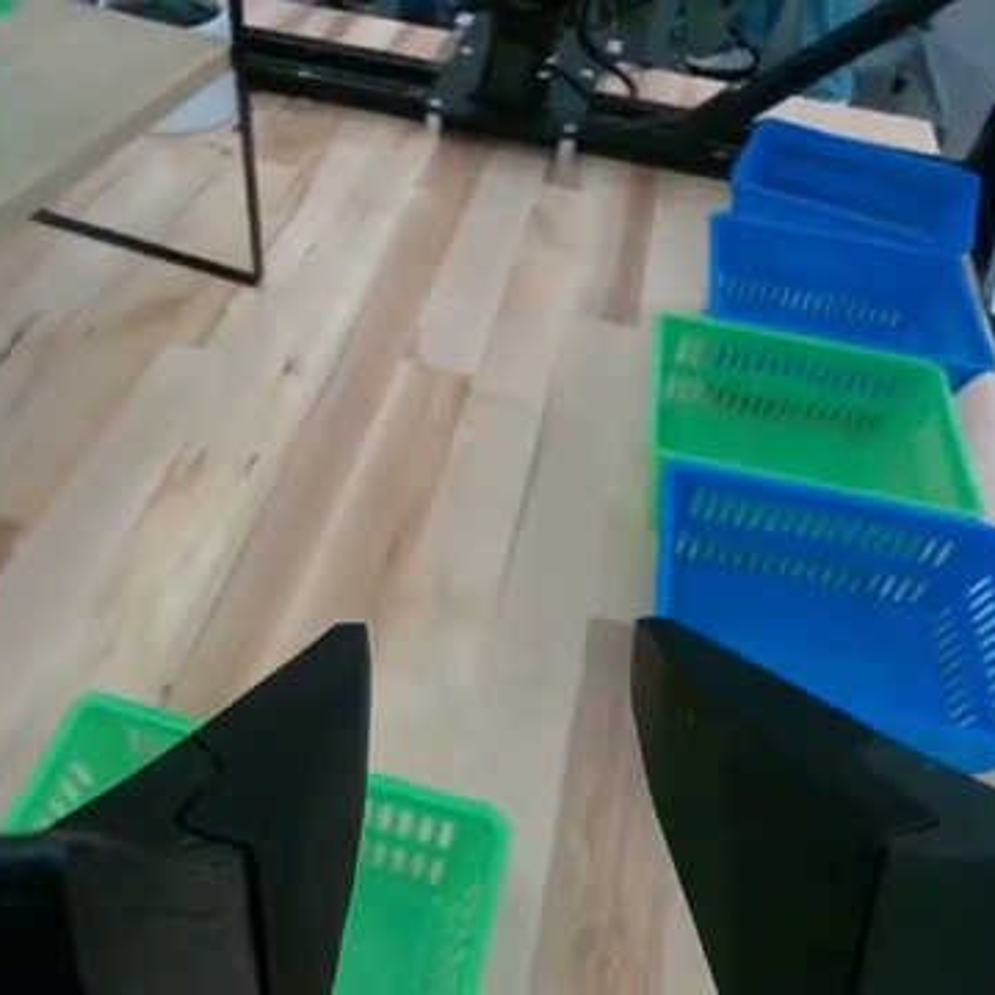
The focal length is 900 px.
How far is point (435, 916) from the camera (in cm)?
32.3
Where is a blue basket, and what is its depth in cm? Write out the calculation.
Pixel: (880, 294)
Edge pixels: (711, 249), (989, 332)
Size in pixels = √((989 − 711)² + (332 − 249)²) = 290 px
True size ≈ 16.4 cm
Depth = focal length × true size ÷ size in pixels = 900 × 16.4 ÷ 290 = 50.9 cm
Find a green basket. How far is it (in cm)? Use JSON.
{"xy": [816, 413], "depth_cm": 51.1}
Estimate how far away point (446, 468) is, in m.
0.472
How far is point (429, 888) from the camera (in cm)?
32.6
